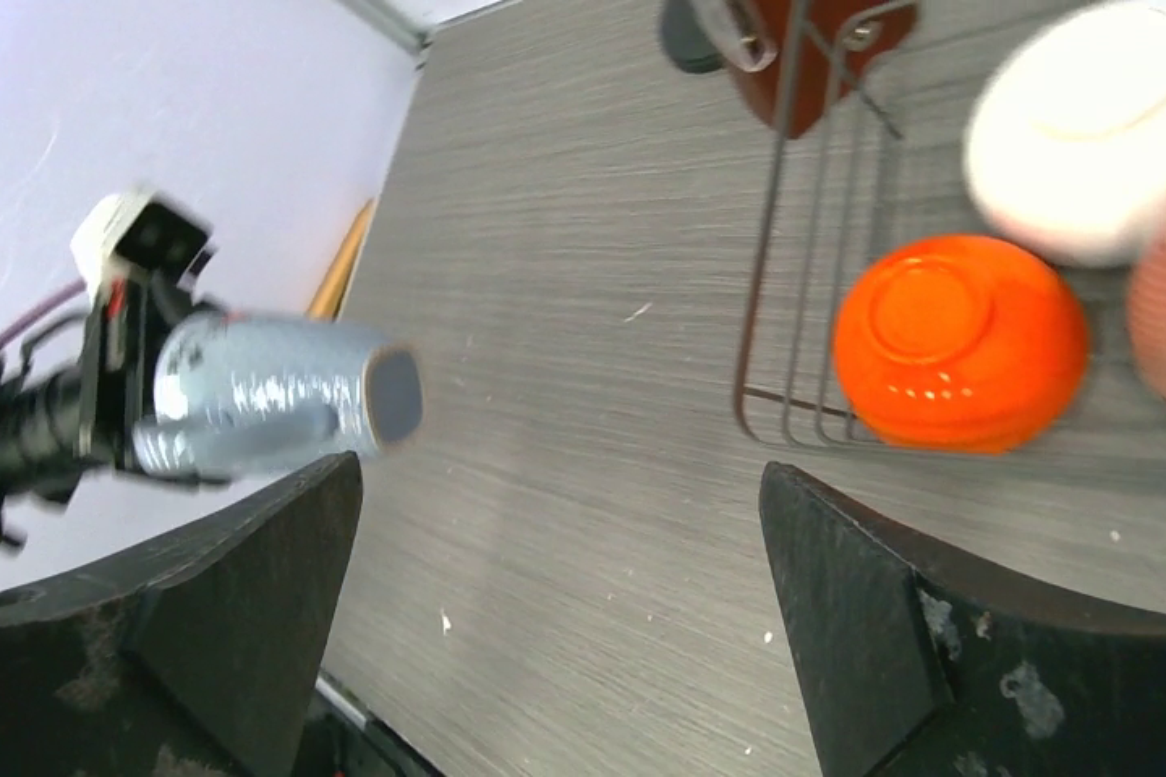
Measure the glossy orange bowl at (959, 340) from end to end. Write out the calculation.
True size ≈ 9.8 cm
Endpoints: (953, 451), (969, 235)
Apparent size = sqrt((969 - 953)^2 + (451 - 235)^2) = 217 px
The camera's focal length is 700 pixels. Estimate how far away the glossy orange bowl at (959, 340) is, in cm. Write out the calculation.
Depth = focal length * true size / apparent size = 700 * 9.8 / 217 = 31.6 cm
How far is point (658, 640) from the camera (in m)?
0.440
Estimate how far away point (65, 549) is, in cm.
72.0
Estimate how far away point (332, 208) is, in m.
0.871
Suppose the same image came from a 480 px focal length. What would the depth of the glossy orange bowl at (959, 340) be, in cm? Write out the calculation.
Depth = focal length * true size / apparent size = 480 * 9.8 / 217 = 21.7 cm
